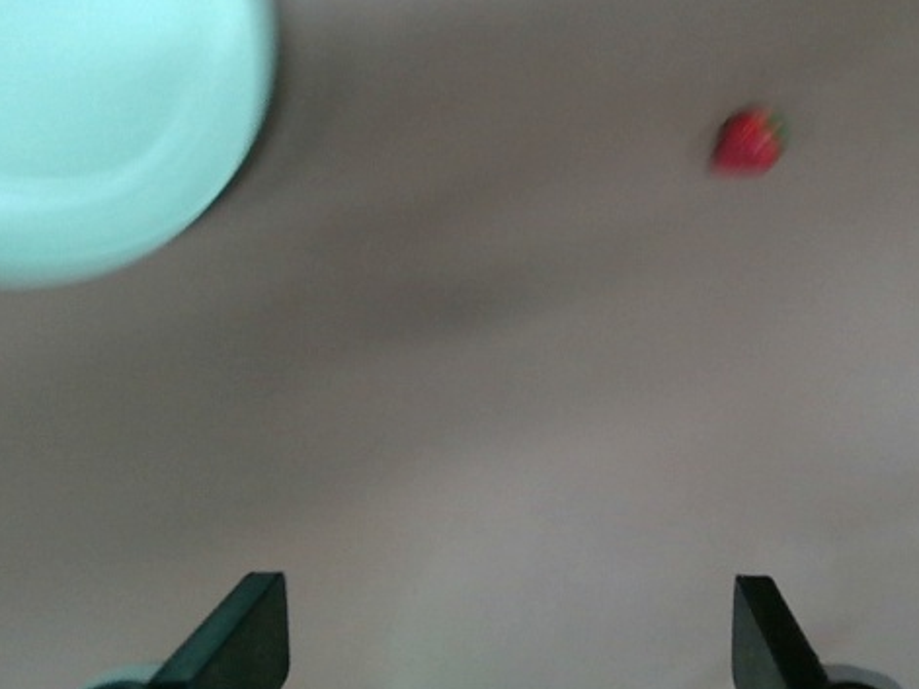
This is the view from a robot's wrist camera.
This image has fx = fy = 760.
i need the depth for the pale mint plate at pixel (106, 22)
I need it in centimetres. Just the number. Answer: 29.6
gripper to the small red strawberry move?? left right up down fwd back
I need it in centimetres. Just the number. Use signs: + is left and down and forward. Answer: -10.6, -12.8, 22.8
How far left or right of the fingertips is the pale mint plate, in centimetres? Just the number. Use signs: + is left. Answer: 16.9
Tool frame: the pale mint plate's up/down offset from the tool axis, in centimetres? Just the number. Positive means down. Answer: -16.2
